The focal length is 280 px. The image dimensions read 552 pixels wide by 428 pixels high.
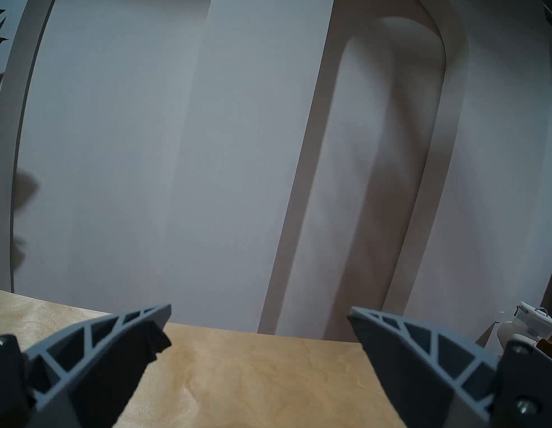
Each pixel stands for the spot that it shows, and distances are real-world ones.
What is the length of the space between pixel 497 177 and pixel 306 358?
1707 millimetres

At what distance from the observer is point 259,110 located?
3.684 ft

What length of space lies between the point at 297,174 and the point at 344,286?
708 millimetres

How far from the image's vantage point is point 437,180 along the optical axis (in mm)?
1425

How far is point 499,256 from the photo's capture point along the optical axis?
155.5 cm

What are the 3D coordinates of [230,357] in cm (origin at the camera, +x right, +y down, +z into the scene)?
(-5.4, 17.2, 31.0)

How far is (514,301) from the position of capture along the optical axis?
194.7 centimetres

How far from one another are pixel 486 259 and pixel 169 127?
1902mm

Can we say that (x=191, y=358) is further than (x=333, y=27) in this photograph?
No

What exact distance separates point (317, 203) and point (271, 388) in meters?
1.220

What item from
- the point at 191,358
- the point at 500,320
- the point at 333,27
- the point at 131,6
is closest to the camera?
the point at 191,358

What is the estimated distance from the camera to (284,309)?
1513 mm

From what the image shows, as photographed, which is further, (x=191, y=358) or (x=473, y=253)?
(x=473, y=253)

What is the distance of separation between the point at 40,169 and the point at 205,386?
1.402m

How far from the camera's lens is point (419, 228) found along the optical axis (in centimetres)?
148.1

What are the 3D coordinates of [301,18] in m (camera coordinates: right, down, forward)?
(0.113, -0.822, 1.096)

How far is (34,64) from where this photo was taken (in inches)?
40.41

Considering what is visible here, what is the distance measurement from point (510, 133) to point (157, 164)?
1.952 meters

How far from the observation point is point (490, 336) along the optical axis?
167.2cm

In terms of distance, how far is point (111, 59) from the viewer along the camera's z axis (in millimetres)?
1117

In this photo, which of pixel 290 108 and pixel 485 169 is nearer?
pixel 290 108

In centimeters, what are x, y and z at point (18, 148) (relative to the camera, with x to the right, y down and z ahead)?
(-120.6, -32.8, 107.0)

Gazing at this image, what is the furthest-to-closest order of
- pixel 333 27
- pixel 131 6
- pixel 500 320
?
pixel 500 320
pixel 333 27
pixel 131 6
